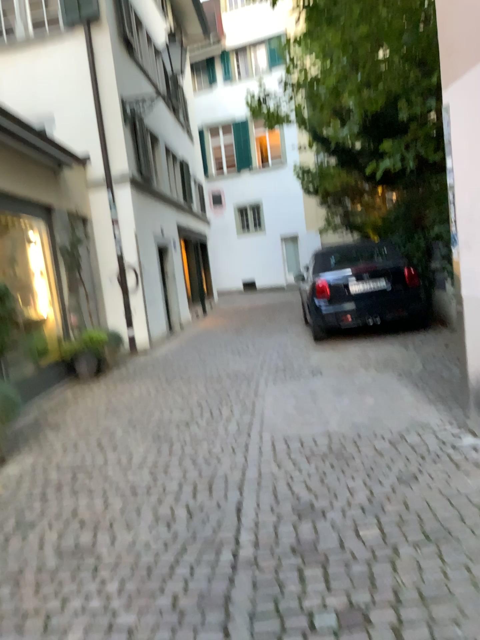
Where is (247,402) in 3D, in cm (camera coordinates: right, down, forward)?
(8, 82, 489)

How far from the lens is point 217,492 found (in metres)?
3.05

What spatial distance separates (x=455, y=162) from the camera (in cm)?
323

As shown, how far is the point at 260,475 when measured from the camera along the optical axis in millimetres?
3238

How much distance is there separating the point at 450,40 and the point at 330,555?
2.85 metres

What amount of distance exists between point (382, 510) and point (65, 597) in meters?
1.48

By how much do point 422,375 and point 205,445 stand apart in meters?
2.27

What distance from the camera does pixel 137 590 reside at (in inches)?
85.9

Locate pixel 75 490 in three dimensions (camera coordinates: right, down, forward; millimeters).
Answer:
(-1001, 1081, 3264)

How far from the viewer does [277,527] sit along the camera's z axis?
2.58 m

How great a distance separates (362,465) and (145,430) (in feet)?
6.19

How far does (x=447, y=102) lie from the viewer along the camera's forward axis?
3258 mm

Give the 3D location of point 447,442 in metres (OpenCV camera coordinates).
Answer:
(1.29, 0.80, 3.31)

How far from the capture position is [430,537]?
2303 mm

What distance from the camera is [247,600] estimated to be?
2055mm

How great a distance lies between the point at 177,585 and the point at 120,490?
111 cm

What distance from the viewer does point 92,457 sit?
3785mm
